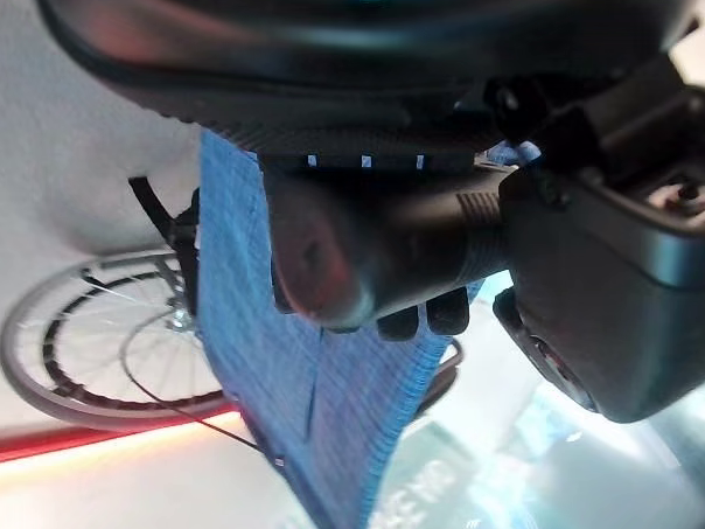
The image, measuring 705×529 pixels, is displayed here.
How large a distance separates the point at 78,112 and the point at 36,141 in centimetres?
7.9

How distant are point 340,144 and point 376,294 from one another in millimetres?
33

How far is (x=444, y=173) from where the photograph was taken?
88 mm

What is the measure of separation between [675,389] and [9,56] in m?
0.800

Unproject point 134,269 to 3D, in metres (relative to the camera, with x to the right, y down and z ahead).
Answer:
(-0.473, 0.010, 0.808)

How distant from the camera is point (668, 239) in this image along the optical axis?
0.047 meters

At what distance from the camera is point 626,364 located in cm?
6.4

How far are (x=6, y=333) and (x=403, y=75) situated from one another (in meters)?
0.865

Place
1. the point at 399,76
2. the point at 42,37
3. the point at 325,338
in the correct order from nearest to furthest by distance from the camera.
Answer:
1. the point at 399,76
2. the point at 325,338
3. the point at 42,37

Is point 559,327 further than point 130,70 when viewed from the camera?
Yes

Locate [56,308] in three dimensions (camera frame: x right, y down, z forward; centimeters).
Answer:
(-58.5, 8.8, 74.0)

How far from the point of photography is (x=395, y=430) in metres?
0.210

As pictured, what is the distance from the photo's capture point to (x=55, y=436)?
0.864 m

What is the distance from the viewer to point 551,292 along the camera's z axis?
0.071 m

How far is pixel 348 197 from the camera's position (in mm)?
77

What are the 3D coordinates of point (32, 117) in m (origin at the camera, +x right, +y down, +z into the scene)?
(-0.502, -0.231, 0.589)

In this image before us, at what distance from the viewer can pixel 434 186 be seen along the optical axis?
8.6cm

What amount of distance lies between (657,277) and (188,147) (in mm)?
853

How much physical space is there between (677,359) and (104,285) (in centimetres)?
91.8

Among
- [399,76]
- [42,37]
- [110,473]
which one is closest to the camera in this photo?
[399,76]

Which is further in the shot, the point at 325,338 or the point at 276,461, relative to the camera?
the point at 276,461

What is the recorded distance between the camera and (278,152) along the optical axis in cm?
8.0

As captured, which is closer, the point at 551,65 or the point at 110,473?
the point at 551,65
